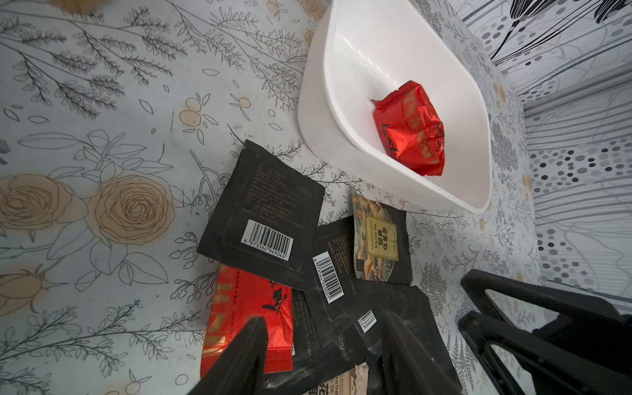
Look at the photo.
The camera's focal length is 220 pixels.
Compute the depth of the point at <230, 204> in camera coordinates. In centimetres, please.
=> Around 14.8 centimeters
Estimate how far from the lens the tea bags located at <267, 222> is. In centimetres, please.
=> Around 15.8 centimeters
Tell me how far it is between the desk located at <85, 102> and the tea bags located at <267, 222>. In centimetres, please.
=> Around 12.1 centimeters
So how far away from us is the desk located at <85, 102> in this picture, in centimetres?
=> Around 12.6 centimeters
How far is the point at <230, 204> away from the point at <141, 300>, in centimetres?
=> Around 7.0 centimeters
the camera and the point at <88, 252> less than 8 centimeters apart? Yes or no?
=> No
